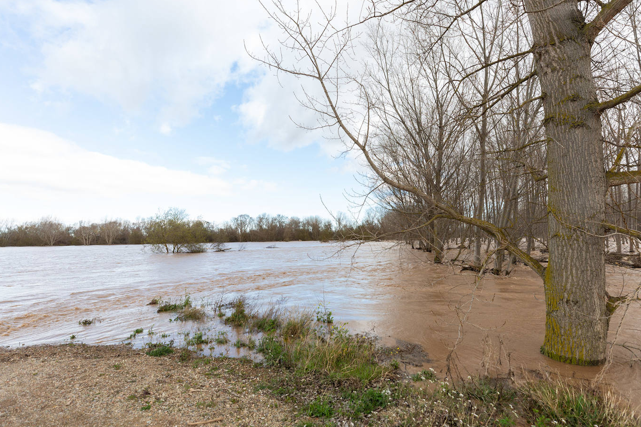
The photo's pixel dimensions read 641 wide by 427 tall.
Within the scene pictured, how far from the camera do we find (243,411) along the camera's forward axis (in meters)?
3.72

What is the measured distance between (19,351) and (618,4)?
10841 millimetres

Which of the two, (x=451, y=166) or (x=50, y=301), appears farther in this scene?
(x=451, y=166)

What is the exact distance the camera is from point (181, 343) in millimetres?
6650

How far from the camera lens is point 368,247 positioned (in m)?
41.9

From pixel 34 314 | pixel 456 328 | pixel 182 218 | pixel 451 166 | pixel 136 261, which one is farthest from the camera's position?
pixel 182 218

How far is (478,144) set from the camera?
55.4 ft

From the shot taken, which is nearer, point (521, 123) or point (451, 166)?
point (521, 123)

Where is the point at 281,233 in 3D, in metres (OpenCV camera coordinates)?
(-8.83, 4.53, 73.27)

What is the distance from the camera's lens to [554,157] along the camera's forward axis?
448 centimetres

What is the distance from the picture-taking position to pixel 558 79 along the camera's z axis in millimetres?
4428

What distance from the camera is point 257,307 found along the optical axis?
32.1 ft

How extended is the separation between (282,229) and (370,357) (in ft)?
228

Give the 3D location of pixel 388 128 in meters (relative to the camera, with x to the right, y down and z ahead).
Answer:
(3.58, -4.48, 17.37)

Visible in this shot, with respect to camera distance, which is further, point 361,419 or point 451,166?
point 451,166

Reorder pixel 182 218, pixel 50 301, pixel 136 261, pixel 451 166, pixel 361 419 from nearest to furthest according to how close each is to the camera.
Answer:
pixel 361 419
pixel 50 301
pixel 451 166
pixel 136 261
pixel 182 218

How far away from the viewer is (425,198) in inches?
187

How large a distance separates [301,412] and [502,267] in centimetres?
1503

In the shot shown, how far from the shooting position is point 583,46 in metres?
4.34

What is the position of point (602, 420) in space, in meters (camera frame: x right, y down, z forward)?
(2.63, 1.93, 3.07)

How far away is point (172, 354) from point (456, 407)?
4791 mm

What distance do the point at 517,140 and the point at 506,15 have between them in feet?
10.3

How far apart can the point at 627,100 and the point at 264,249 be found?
42977 mm
